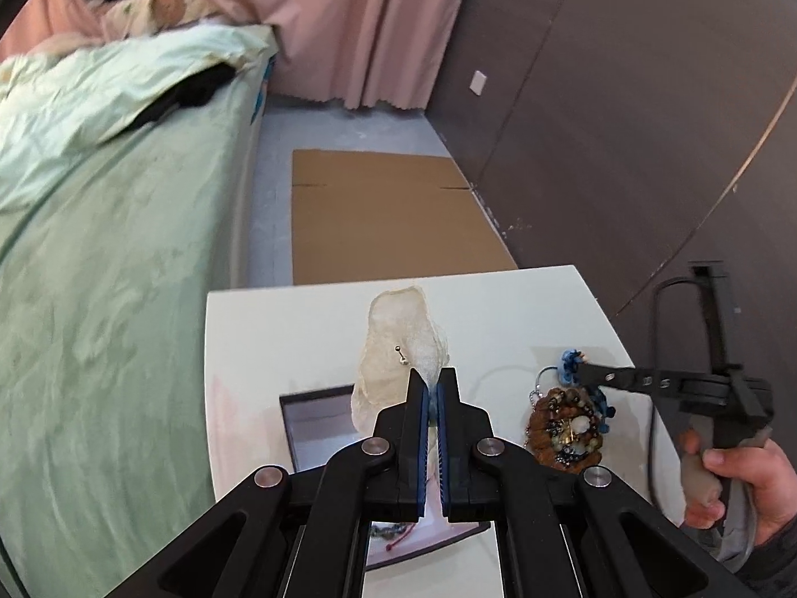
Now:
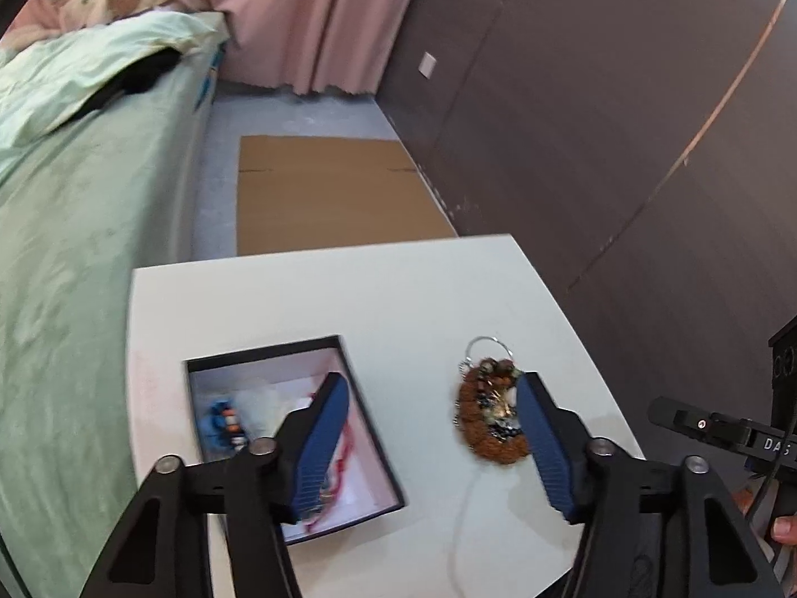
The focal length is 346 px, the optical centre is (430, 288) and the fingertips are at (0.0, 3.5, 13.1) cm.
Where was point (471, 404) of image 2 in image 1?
[541, 433]
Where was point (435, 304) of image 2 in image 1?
[503, 335]
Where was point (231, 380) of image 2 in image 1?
[320, 412]
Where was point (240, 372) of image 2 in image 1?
[328, 405]
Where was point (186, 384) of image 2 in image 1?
[276, 414]
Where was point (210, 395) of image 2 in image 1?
[298, 425]
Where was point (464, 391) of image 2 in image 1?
[535, 420]
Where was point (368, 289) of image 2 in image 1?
[438, 320]
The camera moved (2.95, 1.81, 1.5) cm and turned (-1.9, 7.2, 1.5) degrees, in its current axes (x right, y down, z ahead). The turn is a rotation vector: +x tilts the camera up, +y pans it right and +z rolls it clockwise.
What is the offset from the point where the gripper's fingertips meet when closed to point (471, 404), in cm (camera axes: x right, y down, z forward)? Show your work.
Match in image 1: (541, 433)
Lens distortion: too large to triangulate
Estimated depth ~ 26.2 cm
Right of the camera ~ 3.3 cm
Down from the camera ~ 9.2 cm
From the fingertips = (right, down, depth) - fingertips = (3.3, 9.2, 26.2) - (0.0, 3.5, 13.1) = (3.3, 5.7, 13.1) cm
If I closed now, would that point be between the fingertips? no
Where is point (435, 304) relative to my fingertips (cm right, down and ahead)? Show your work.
Match in image 1: (503, 335)
Lens distortion: too large to triangulate
Estimated depth ~ 33.3 cm
Right of the camera = (x - centre x) * depth / focal length = (435 - 430) * 33.3 / 346 = 0.5 cm
Down from the camera = (y - centre y) * depth / focal length = (304 - 288) * 33.3 / 346 = 1.5 cm
From the fingertips = (right, down, depth) - fingertips = (0.5, 1.5, 33.3) - (0.0, 3.5, 13.1) = (0.5, -2.0, 20.2) cm
If I closed now, would that point be between the fingertips? no
